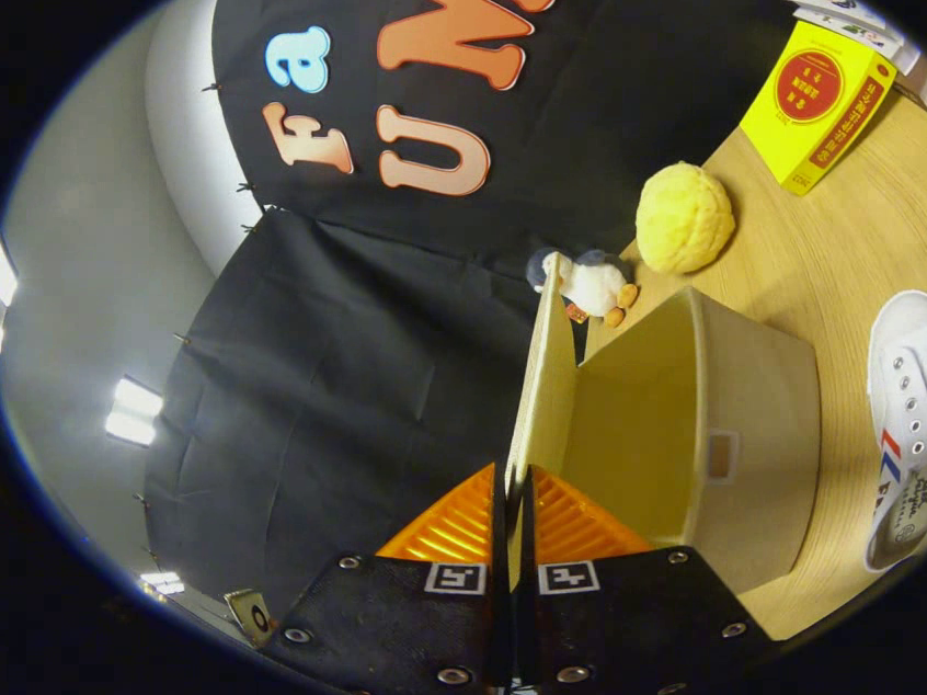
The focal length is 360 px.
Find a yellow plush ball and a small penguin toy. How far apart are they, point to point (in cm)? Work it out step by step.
Yellow plush ball: pixel (682, 209), depth ≈ 40.3 cm
Small penguin toy: pixel (599, 295), depth ≈ 66.6 cm
Gap in the image plane ≈ 11.9 cm
Depth gap = 66.6 − 40.3 = 26.3 cm
Straight-line distance = √(gap in the image plane² + depth gap²) = √(11.9² + 26.3²) = 28.9 cm
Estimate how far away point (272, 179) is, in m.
0.940
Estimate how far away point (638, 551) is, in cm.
7.6
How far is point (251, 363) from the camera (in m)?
0.890
